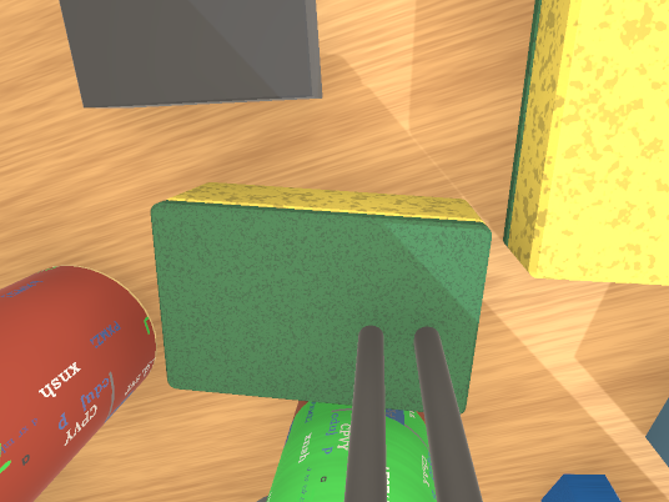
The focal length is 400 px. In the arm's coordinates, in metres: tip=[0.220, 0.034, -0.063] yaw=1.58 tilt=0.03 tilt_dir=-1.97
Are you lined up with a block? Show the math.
Block: at (192, 31)
Where the gripper would land: (398, 328)
Offset right in the picture: about -0.065 m
Offset up in the picture: about 0.090 m
Picture right, in the arm's axes = (cos(yaw), sin(yaw)) = (cos(1.58), sin(1.58)) = (-0.009, 1.000)
Picture up, in the arm's axes = (-sin(yaw), cos(yaw)) = (-1.000, -0.009)
Move = offset right * picture right + offset up * picture up = -0.065 * (-0.009, 1.000) + 0.090 * (-1.000, -0.009) = (-0.089, -0.066) m
New position = tip + move = (0.220, 0.034) + (-0.089, -0.066) = (0.131, -0.032) m
Length of the move = sqrt((-0.089)^2 + (-0.066)^2) = 0.111 m
Lined up (within 0.02 m)? 0.111 >= 0.02, so no
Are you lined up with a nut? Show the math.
Nut: at (584, 500)
Where the gripper would land: (398, 328)
Offset right in the picture: about 0.084 m
Offset up in the picture: about -0.097 m
Picture right, in the arm's axes = (cos(yaw), sin(yaw)) = (cos(1.58), sin(1.58)) = (-0.009, 1.000)
Picture up, in the arm's axes = (-sin(yaw), cos(yaw)) = (-1.000, -0.009)
Move = offset right * picture right + offset up * picture up = 0.084 * (-0.009, 1.000) + (-0.097) * (-1.000, -0.009) = (0.096, 0.085) m
New position = tip + move = (0.220, 0.034) + (0.096, 0.085) = (0.316, 0.119) m
Length of the move = sqrt(0.096^2 + 0.085^2) = 0.128 m
Lined up (within 0.02 m)? 0.128 >= 0.02, so no
